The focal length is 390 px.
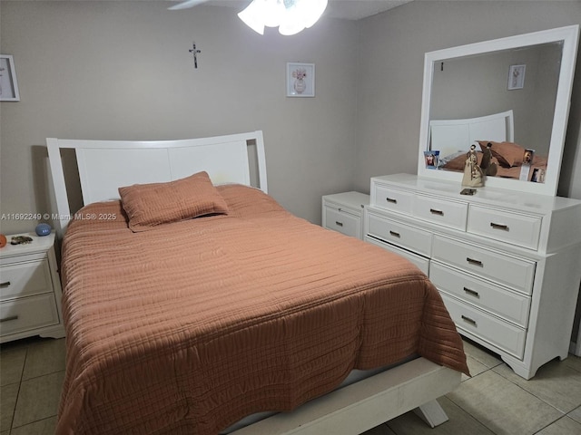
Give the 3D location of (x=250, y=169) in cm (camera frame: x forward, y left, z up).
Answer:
(335, 35, 41)

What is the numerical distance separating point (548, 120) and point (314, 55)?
197 cm

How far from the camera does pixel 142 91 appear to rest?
286 centimetres

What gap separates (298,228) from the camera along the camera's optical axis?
2348mm

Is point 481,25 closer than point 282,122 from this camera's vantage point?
Yes

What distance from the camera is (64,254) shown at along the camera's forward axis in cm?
213

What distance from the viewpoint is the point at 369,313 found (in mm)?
1544

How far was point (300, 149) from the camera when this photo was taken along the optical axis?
3.54 m

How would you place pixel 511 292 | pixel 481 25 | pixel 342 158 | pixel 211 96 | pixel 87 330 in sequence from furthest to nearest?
pixel 342 158, pixel 211 96, pixel 481 25, pixel 511 292, pixel 87 330

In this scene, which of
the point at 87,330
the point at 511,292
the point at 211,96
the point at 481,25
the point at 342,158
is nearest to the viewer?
the point at 87,330

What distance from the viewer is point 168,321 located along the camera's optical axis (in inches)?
50.0

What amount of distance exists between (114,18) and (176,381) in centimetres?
254

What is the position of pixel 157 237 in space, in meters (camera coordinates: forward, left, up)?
(2.20, 0.75, -0.12)

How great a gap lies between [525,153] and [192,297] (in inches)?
81.5

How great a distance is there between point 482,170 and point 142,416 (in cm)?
235

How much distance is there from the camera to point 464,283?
230 cm

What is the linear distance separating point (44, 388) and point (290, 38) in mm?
3011

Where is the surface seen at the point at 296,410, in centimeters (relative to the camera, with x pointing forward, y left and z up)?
(143, -2, -72)

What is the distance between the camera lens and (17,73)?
248 cm

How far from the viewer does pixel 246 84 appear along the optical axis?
3.20 m

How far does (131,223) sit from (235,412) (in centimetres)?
150

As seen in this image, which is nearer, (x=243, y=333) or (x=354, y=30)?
(x=243, y=333)

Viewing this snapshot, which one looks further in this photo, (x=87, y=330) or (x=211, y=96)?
(x=211, y=96)
